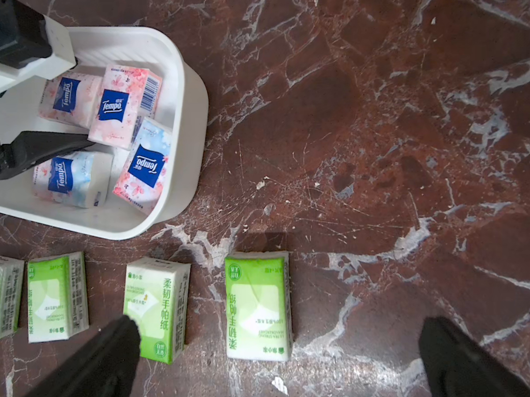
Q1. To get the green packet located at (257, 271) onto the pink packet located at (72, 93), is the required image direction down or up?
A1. Up

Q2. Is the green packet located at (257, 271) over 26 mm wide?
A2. Yes

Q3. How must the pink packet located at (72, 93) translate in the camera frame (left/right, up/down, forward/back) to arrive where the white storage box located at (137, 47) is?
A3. 88 mm to the right, then 28 mm up, then 45 mm back

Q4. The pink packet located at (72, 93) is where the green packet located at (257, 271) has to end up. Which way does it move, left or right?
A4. Left

